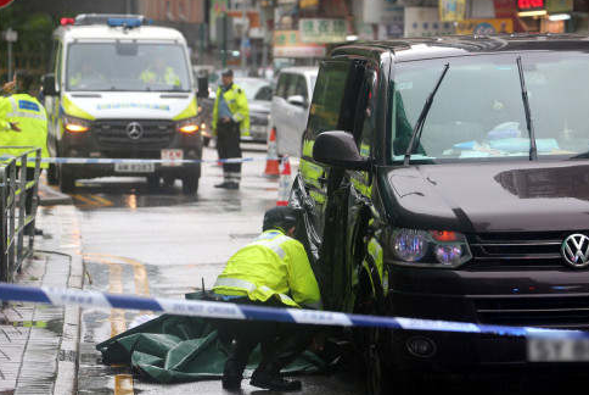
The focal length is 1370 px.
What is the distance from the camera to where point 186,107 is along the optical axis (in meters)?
20.2

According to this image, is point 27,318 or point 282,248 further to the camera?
point 27,318

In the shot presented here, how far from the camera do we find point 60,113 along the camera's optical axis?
20.0 metres

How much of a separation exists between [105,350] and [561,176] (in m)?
3.02

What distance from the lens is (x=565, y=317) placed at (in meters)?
6.34

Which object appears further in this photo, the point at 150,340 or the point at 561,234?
the point at 150,340

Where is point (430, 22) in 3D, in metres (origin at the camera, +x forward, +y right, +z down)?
(35.56, 3.52, -4.54)

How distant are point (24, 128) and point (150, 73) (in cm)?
626

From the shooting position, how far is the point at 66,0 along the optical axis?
201 ft

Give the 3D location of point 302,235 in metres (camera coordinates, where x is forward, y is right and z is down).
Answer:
(9.22, 0.05, 0.26)

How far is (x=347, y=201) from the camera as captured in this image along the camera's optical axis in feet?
25.4

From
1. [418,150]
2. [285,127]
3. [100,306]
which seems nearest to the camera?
[100,306]

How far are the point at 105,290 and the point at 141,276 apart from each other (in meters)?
0.82

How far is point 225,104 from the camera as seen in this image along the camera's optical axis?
2123cm

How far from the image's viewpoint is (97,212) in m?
17.4

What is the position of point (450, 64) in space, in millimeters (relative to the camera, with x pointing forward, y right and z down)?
(7705, 880, -750)

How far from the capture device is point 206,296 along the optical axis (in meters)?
7.73

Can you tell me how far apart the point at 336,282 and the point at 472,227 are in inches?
66.7

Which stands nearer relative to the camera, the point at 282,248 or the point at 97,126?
the point at 282,248

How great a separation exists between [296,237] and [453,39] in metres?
1.73

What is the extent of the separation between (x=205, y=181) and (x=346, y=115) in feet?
48.3

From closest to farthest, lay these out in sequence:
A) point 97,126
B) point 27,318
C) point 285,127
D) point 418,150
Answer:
1. point 418,150
2. point 27,318
3. point 97,126
4. point 285,127

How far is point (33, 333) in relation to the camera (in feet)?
27.7
